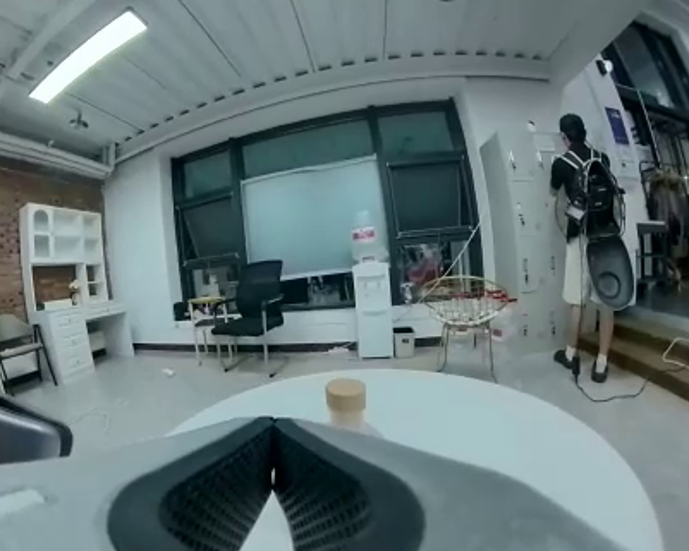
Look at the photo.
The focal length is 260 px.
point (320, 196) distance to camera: 9.5 feet
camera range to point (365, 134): 9.5 feet
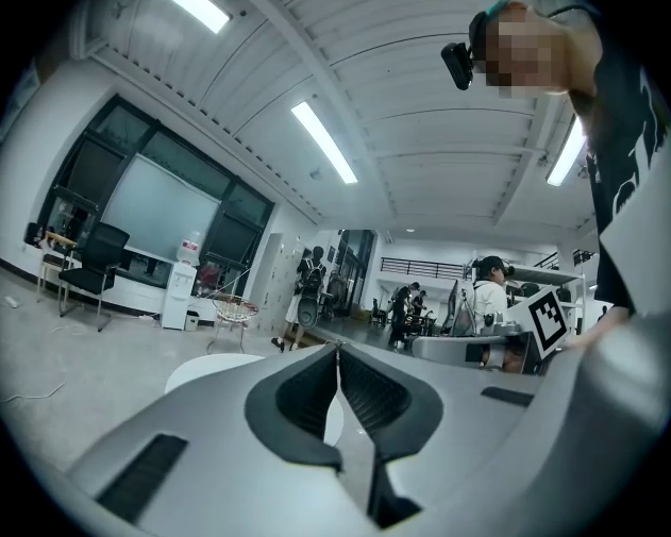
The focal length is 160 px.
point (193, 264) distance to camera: 5.6 feet
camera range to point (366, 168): 7.0 feet
